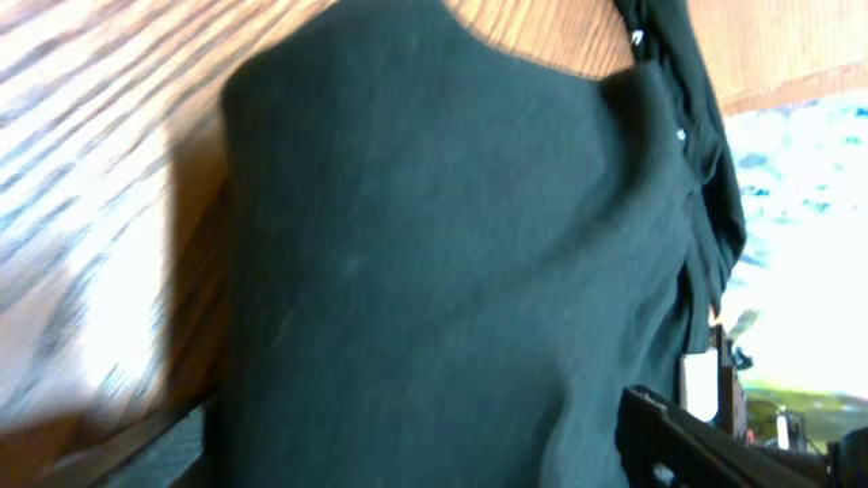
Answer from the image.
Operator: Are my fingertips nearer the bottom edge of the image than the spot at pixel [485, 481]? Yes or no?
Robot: no
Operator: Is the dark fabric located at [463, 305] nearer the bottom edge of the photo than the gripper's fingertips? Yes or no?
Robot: no
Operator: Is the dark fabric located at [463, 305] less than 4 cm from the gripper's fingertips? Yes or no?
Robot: yes
